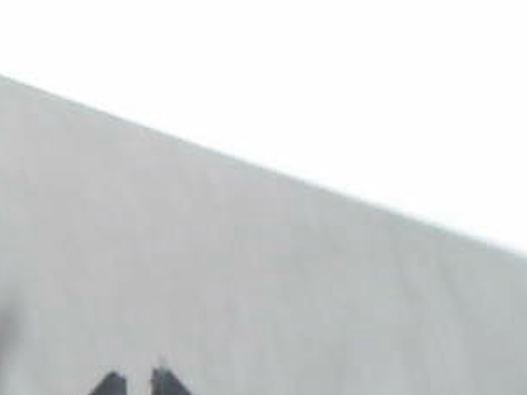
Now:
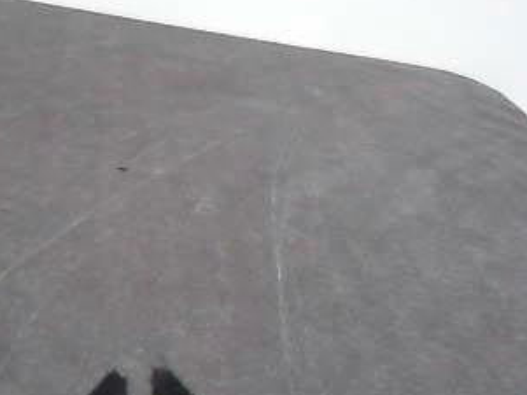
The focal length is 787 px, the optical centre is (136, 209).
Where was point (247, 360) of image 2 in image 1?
out of view
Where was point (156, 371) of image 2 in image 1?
on the gripper
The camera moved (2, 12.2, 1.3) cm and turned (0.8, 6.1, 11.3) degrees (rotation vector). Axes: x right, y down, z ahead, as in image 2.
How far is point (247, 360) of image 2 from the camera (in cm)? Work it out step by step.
Match in image 1: out of view, so can't triangulate
Depth ≈ 33.6 cm
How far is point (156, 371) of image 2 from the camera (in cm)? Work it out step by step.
Match in image 1: it moves with the camera, so can't triangulate
Depth ≈ 31.9 cm
